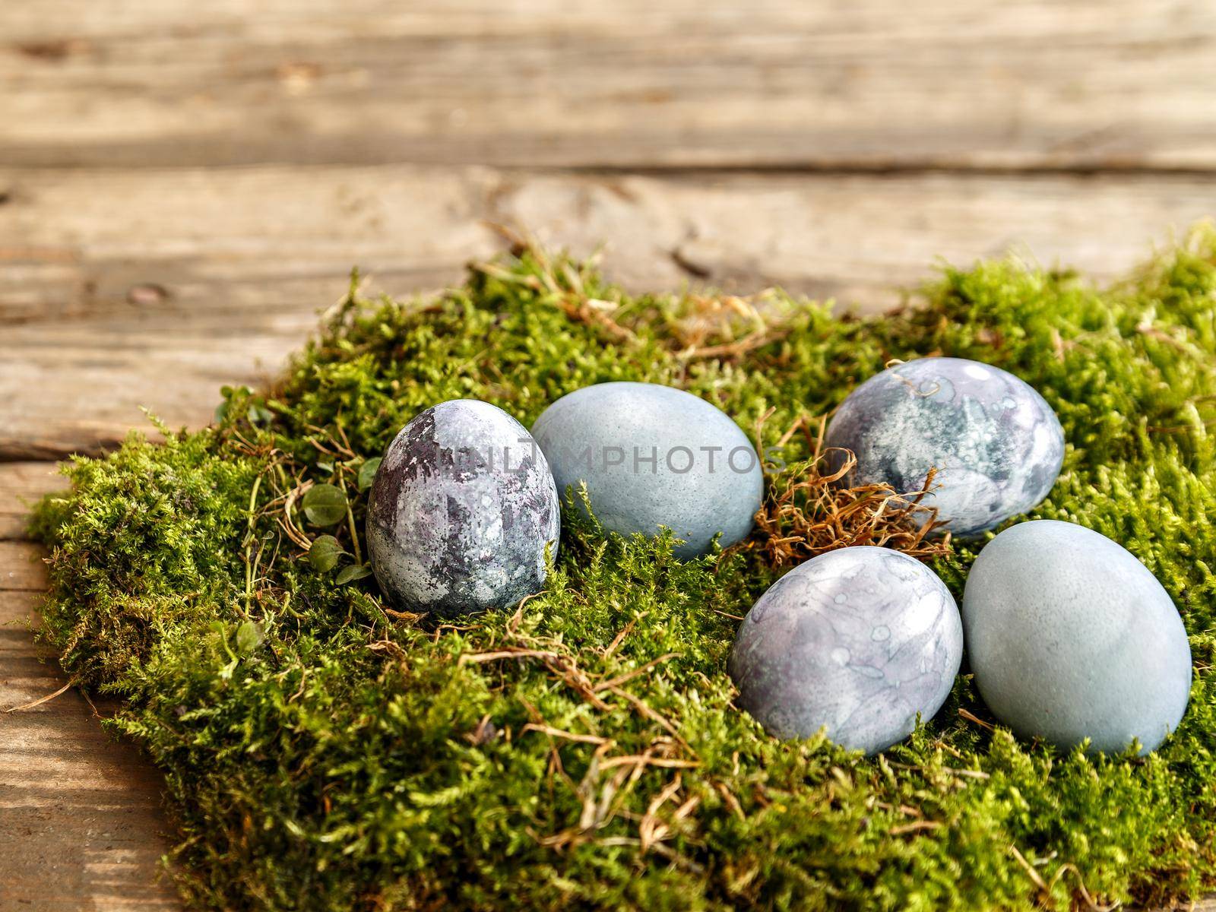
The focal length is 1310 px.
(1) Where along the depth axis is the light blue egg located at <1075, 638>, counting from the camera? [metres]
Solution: 0.276
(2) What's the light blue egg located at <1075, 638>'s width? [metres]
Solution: 0.044
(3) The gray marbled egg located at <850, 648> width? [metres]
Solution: 0.042
